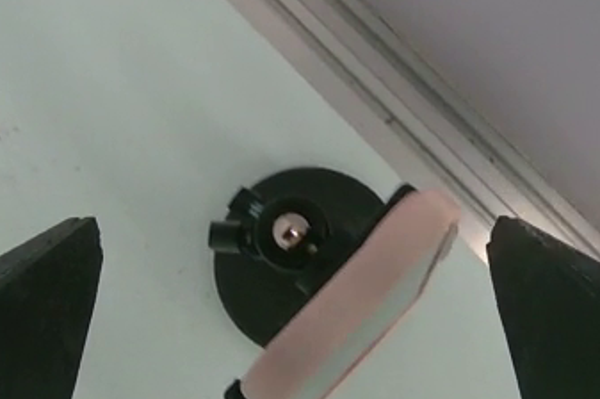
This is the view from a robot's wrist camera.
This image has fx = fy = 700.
Would the gripper fingertips be able to reach the black round-based phone stand located at (289, 255) by moving at most 10 cm in a straight line?
A) No
B) Yes
=> A) No
Hey, can you tell whether the pink case located at (353, 300) is left or right of the gripper in this picture?
A) right
B) left
=> A) right
would the pink case located at (353, 300) travel farther from the camera or closer to it on its way to the black round-based phone stand located at (289, 255)?
A) closer
B) farther
=> B) farther
